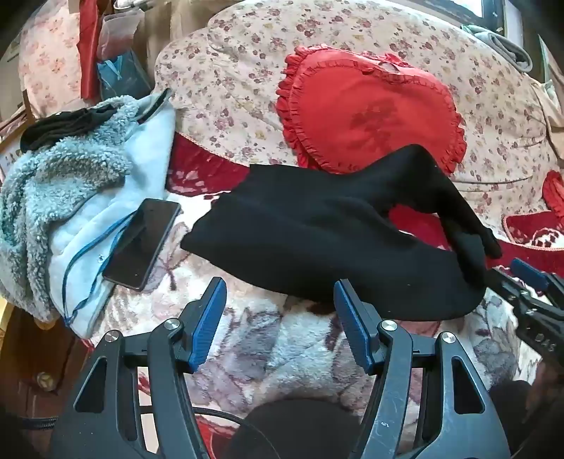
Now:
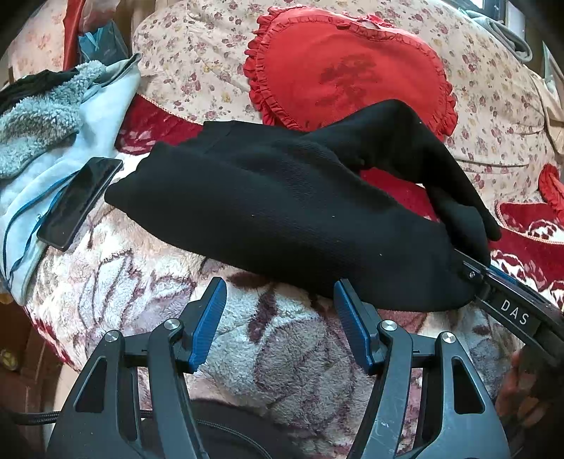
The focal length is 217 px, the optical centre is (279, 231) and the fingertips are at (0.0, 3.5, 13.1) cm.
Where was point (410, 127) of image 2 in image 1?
[427, 170]
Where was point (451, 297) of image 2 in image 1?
[457, 309]
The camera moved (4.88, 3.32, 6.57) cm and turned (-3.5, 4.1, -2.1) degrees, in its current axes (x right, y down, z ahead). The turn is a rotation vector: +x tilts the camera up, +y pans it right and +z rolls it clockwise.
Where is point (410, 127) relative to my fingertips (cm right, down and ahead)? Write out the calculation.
Match in image 1: (427, 170)
Lens distortion: too large to triangulate
Estimated depth ≈ 23.2 cm
Right of the camera ≈ 17.8 cm
Down from the camera ≈ -14.0 cm
From the fingertips = (right, down, depth) - fingertips = (17.8, -14.0, 23.2) - (0.0, 3.5, 13.1) = (17.8, -17.5, 10.1) cm
Would closing now pinch that exact spot? no
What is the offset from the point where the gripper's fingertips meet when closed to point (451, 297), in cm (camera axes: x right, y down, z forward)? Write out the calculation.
Match in image 1: (457, 309)
Lens distortion: too large to triangulate
Estimated depth ≈ 14.2 cm
Right of the camera ≈ 15.3 cm
Down from the camera ≈ 5.9 cm
From the fingertips = (right, down, depth) - fingertips = (15.3, 5.9, 14.2) - (0.0, 3.5, 13.1) = (15.3, 2.4, 1.1) cm
Would closing now pinch that exact spot? no
